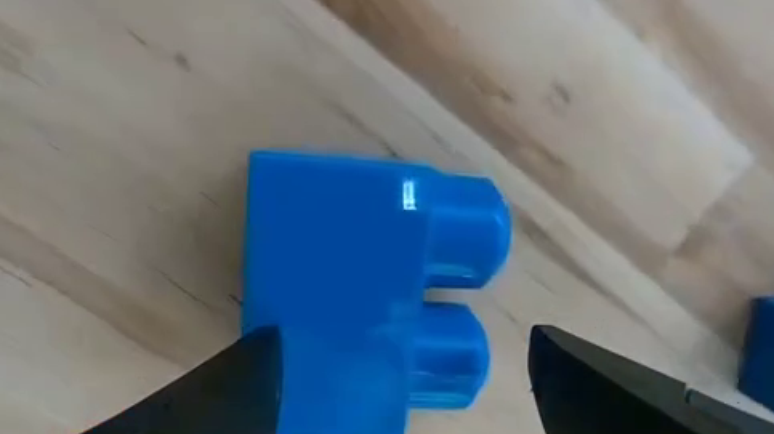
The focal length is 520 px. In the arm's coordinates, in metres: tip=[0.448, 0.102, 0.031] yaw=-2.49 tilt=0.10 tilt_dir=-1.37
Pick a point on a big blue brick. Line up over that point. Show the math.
Big blue brick: at (369, 295)
Spot straight below the gripper: (409, 337)
Gap right in the picture ≈ -0.010 m
Gap up in the picture ≈ 0.010 m
Picture right, in the arm's axes = (cos(yaw), sin(yaw)) = (cos(-2.49), sin(-2.49)) = (-0.795, -0.606)
Picture up, in the arm's axes = (-sin(yaw), cos(yaw)) = (0.606, -0.795)
Move = gap right × picture right + gap up × picture up = -0.010 × (-0.795, -0.606) + 0.010 × (0.606, -0.795) = (0.014, -0.002) m
Target = tip + move = (0.448, 0.102) + (0.014, -0.002) = (0.462, 0.100) m
Length of the move = √(0.014² + (-0.002)²) = 0.014 m
Lined up to begin with (within 0.02 m)? 0.014 < 0.02, so yes
